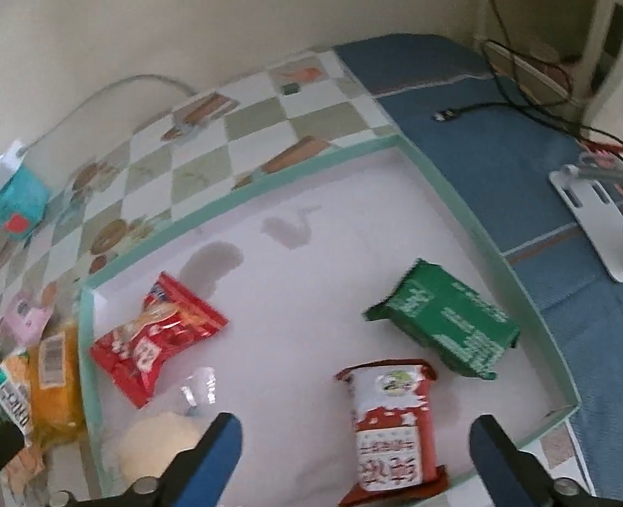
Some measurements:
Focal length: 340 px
The point at <417, 288> — depth? I'd estimate 7.1 inches.
camera to the point at <72, 417> distance pls The depth is 7.3 inches.
depth of the point at <306, 298> Approximately 8.7 inches.
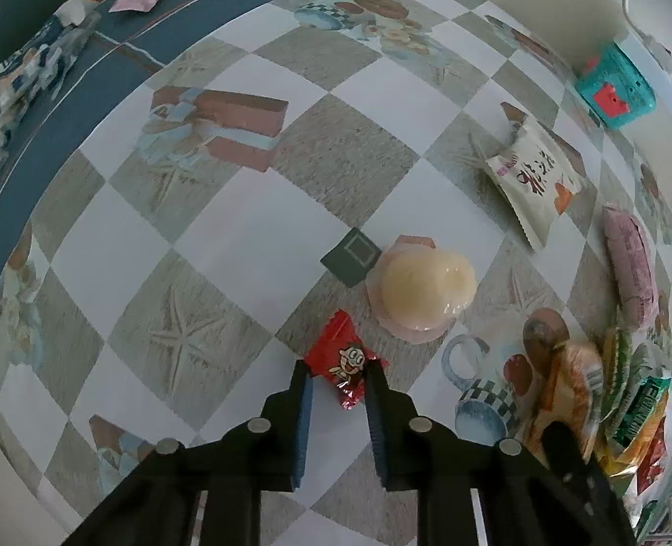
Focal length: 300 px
The point at <151, 180> — depth? I'd estimate 5.2 inches.
camera to the point at <146, 231> distance pls The depth is 5.0 inches.
depth of the point at <289, 88> Approximately 6.0 inches.
